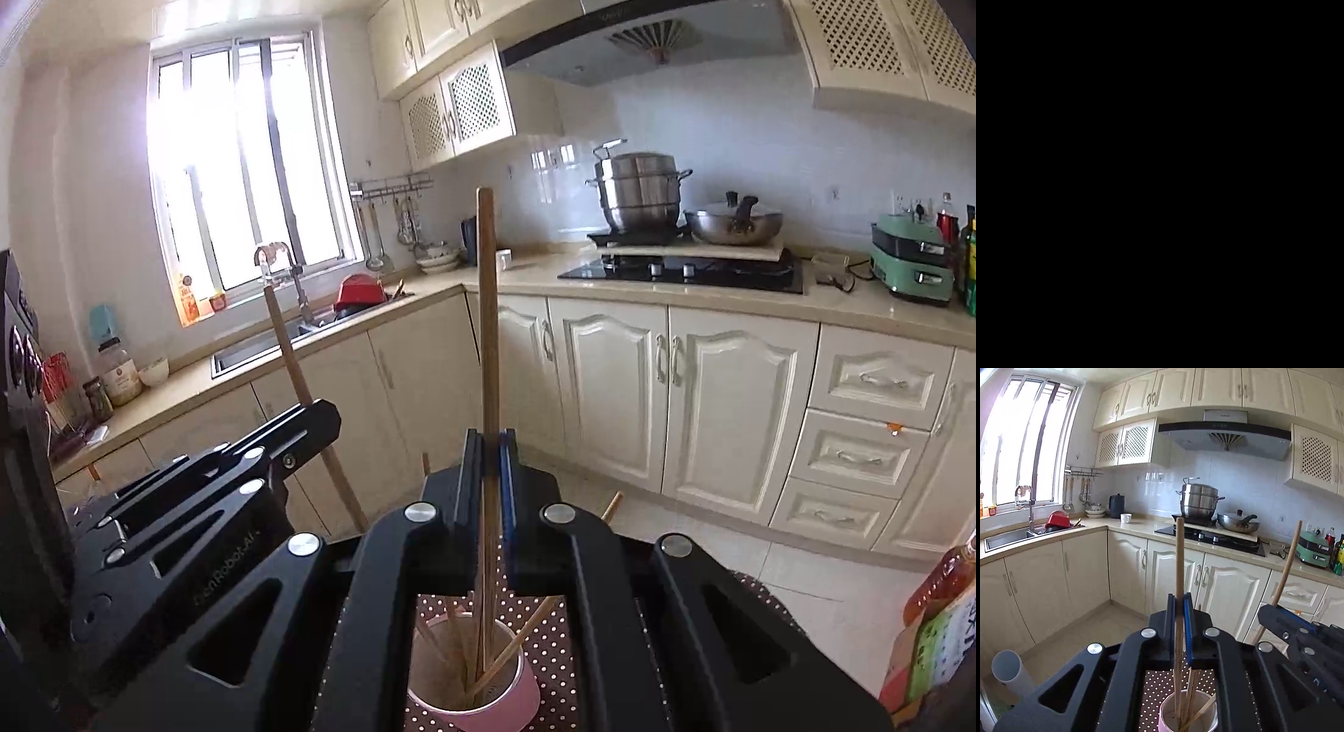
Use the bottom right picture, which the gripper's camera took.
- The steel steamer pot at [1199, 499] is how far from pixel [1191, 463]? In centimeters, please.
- 54.9 cm
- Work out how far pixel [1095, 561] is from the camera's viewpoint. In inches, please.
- 51.9 in
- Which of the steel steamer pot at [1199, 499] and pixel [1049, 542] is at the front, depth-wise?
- pixel [1049, 542]
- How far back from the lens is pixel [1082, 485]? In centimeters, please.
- 161.1 cm
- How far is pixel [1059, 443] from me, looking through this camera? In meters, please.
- 1.265 m
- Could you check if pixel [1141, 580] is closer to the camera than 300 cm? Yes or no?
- yes
